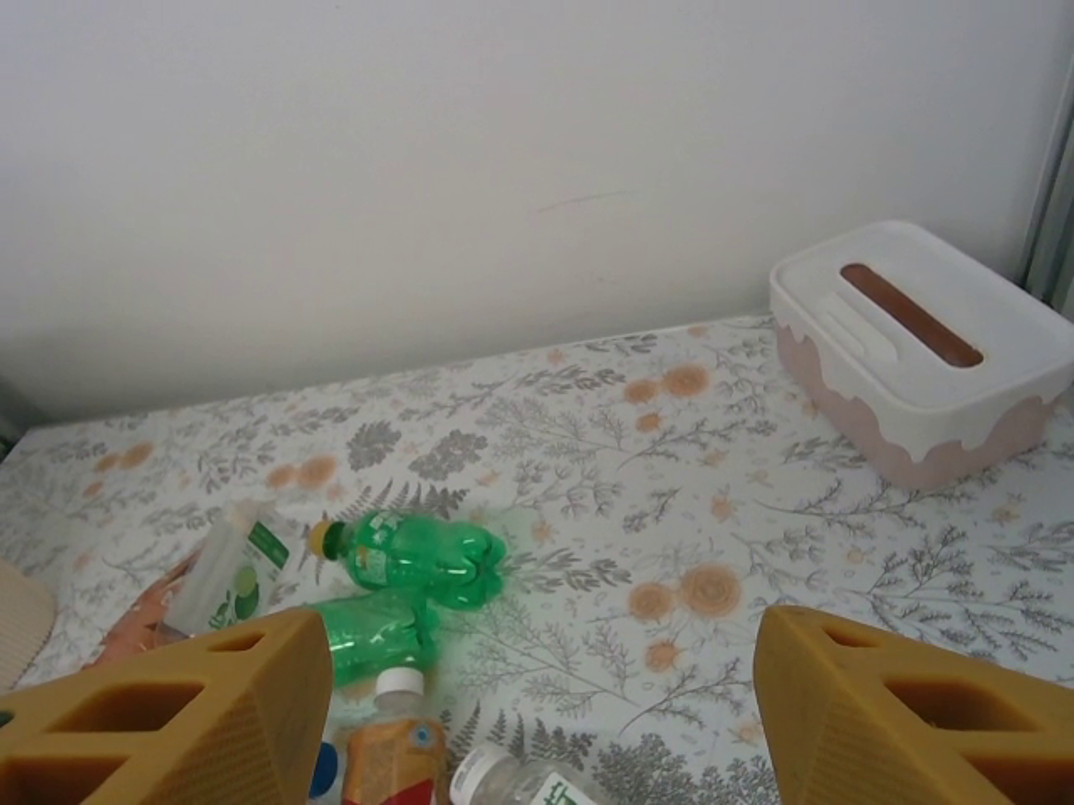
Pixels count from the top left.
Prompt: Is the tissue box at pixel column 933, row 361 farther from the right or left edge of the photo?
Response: Left

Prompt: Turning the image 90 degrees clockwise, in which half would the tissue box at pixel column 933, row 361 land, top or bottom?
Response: Bottom

